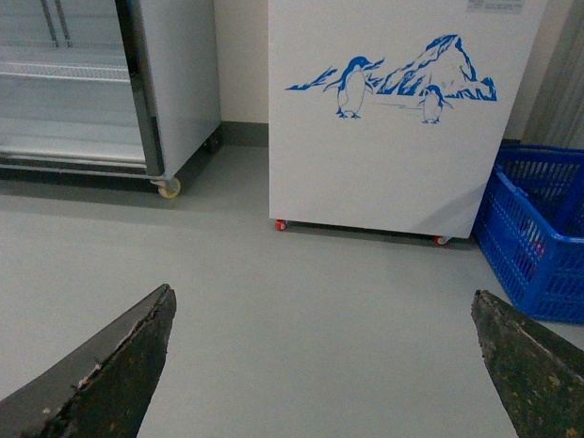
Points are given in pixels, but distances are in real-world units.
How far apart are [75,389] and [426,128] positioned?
82.6cm

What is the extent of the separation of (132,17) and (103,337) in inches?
35.20

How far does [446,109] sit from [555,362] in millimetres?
785

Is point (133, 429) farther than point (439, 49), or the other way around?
point (439, 49)

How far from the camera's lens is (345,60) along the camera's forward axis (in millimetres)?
742

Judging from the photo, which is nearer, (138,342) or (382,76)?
(138,342)

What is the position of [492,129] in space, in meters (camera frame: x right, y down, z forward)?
(0.415, -0.185, 0.779)

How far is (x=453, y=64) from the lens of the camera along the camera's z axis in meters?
0.722

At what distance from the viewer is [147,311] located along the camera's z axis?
0.278ft

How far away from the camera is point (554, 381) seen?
0.073 metres

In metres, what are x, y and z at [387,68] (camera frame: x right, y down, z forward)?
(0.188, -0.296, 0.739)

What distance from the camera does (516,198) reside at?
76.2 cm

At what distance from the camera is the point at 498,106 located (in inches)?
29.69

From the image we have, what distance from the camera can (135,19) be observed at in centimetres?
79.1

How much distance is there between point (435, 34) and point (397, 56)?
7.6cm

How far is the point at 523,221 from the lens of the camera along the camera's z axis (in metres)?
0.757

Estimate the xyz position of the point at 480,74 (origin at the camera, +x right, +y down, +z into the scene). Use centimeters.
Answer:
(36.5, -27.8, 72.5)

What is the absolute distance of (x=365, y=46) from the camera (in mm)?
724

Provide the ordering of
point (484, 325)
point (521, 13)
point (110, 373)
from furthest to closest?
point (521, 13) > point (484, 325) > point (110, 373)

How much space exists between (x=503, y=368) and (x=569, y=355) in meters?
0.016

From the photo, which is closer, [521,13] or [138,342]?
[138,342]

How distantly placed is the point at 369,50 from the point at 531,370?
2.447 feet

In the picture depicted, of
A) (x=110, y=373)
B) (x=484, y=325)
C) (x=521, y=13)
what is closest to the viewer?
(x=110, y=373)
